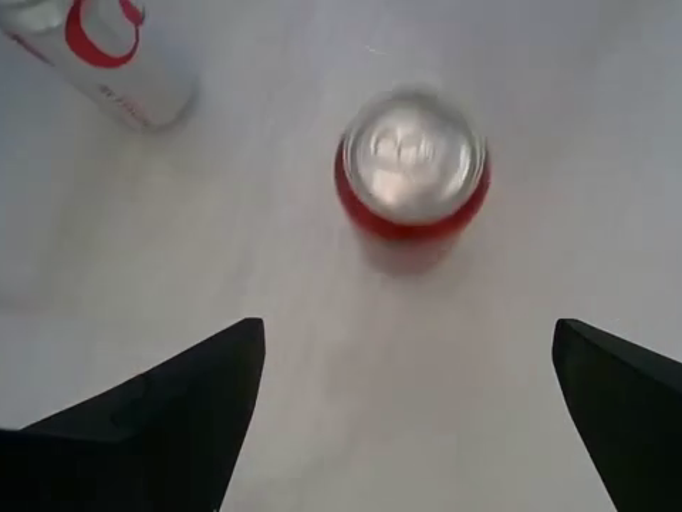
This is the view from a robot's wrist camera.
Would the can at (93,37) remain out ahead of the end effector after it moves 20 centimetres forward? Reply YES or NO.

NO.

Give me the side offset to the can at (93,37), measured from the fingertips. No need to be exact. Use a full sentence.

The lateral offset of the can at (93,37) from the gripper fingertips is 14 centimetres left.

